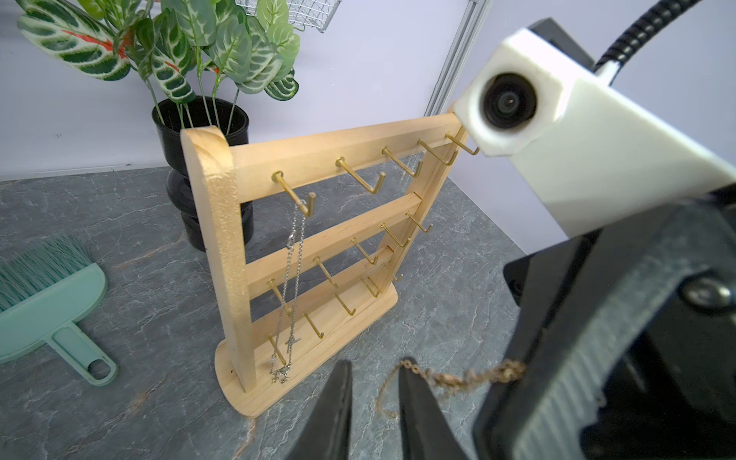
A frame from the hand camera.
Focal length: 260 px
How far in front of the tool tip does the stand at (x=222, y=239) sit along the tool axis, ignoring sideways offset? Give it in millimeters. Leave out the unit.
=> 48
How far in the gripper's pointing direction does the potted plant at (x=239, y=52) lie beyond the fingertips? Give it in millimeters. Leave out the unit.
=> 253
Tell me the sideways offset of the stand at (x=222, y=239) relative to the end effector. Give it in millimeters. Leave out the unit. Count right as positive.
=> -73
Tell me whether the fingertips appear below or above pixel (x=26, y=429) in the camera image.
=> above
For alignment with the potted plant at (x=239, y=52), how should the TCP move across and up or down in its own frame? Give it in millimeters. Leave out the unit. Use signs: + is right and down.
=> (-137, -118)
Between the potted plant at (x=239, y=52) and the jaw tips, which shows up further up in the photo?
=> the potted plant at (x=239, y=52)
